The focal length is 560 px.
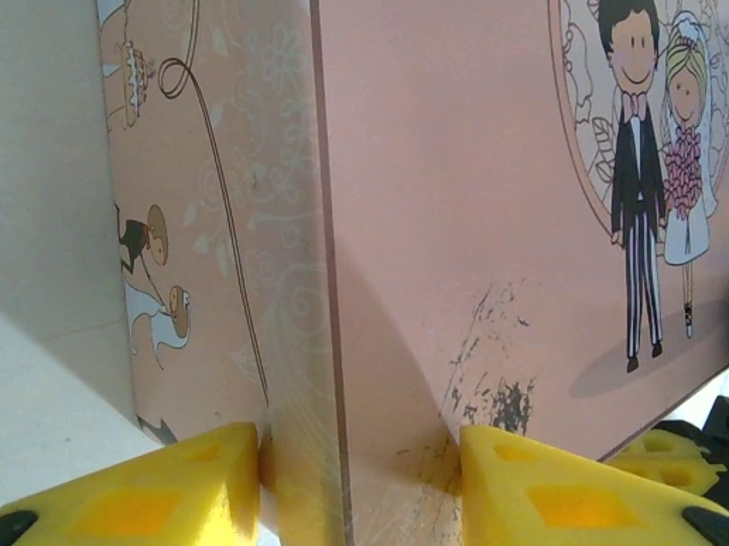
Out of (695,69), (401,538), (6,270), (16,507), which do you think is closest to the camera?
(16,507)

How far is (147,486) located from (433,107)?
67mm

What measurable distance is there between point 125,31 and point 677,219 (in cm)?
15.0

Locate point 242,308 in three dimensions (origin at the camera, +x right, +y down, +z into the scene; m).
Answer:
(-0.020, 0.006, 0.089)

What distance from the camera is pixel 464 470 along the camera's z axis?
8.6cm

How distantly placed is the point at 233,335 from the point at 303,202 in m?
0.031

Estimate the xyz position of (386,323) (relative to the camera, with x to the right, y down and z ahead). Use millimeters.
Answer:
(3, 7, 82)

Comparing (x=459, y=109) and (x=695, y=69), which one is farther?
(x=695, y=69)

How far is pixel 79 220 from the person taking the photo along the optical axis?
0.129 meters

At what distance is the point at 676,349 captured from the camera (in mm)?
160

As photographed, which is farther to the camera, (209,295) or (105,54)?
(105,54)

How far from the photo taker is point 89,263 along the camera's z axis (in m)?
0.131

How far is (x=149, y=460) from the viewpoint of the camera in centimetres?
7.7

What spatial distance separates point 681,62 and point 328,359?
140 mm

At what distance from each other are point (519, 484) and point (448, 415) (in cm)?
2.2

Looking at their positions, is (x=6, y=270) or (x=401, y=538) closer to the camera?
(x=401, y=538)

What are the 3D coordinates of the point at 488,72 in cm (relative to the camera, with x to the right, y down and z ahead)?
(2.1, -3.5, 9.4)

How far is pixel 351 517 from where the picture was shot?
0.080 metres

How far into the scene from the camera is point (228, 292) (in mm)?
92

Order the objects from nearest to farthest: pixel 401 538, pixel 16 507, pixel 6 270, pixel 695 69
pixel 16 507, pixel 401 538, pixel 6 270, pixel 695 69

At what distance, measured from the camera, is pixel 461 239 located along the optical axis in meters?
0.093

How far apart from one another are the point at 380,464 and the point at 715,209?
15.3 centimetres

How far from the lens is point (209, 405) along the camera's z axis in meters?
0.105
